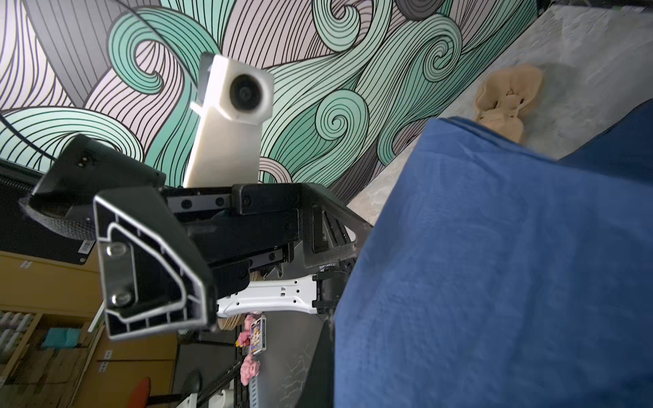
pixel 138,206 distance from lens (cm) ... 9.7
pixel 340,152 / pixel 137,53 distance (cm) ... 46.6
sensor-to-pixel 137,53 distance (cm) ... 41.0
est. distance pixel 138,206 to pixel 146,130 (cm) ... 52.3
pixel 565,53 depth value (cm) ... 47.8
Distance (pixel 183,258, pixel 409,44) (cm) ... 63.5
